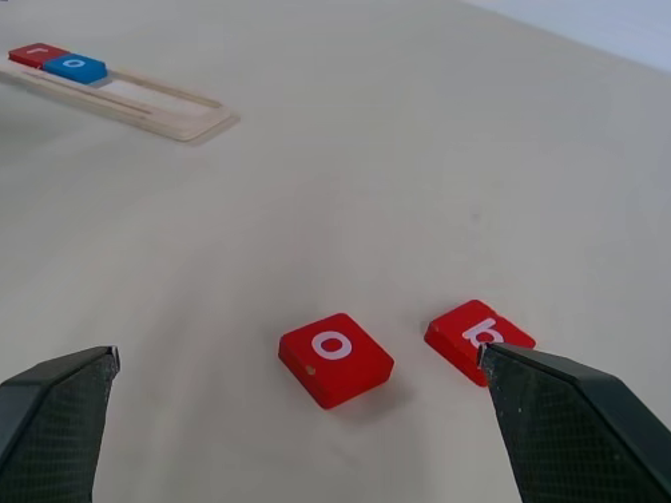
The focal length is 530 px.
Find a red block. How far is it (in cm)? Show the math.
Pixel: (35, 56)
Edge pixels: (8, 56), (59, 56)
Size in pixels = 59 - 8 = 51 px
True size ~ 3.4 cm
Depth = focal length * true size / size in pixels = 530 * 3.4 / 51 = 35.3 cm
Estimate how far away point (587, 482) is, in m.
0.070
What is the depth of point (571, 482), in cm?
7.3
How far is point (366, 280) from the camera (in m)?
0.235
